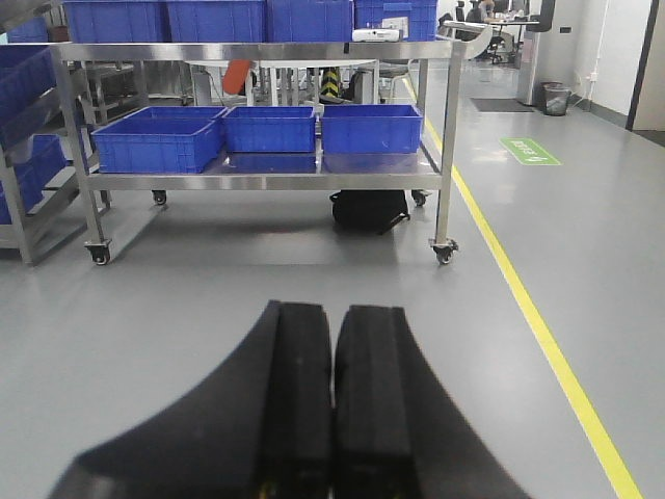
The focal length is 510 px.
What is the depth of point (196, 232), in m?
2.395
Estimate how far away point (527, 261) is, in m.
2.118
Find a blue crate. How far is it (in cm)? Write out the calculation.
Location: (354, 129)
Opposite edges: (322, 128), (420, 128)
Size in pixels = 420 - 322 = 98 px
Actual size ≈ 42.9 cm
Depth = focal length · actual size / size in pixels = 510 · 42.9 / 98 = 223.3 cm
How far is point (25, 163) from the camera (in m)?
2.207
